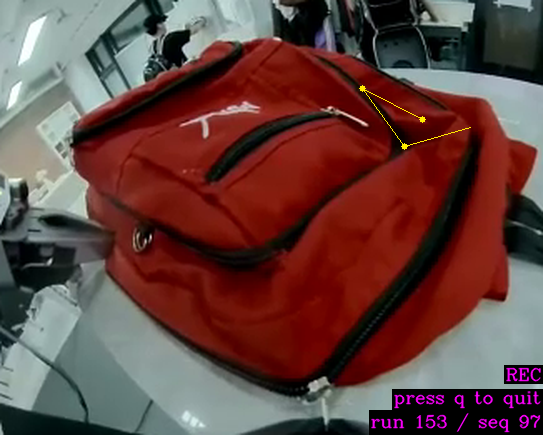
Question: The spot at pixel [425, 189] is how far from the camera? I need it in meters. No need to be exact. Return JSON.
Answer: {"answer_m": 0.16}

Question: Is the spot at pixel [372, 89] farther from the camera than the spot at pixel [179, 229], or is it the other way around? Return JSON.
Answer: {"answer": "spot at pixel [372, 89]"}

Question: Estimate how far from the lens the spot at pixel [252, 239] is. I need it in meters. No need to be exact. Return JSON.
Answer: {"answer_m": 0.16}

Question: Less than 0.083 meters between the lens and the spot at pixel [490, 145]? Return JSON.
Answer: {"answer": false}

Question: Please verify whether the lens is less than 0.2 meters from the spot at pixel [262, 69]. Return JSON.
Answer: {"answer": false}

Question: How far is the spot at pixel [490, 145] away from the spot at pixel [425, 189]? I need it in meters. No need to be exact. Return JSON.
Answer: {"answer_m": 0.07}

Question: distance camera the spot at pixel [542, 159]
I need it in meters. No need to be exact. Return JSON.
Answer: {"answer_m": 0.18}

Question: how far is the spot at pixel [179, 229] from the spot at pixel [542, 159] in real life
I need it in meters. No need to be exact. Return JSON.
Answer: {"answer_m": 0.35}

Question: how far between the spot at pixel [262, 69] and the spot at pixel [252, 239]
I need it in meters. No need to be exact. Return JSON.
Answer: {"answer_m": 0.19}

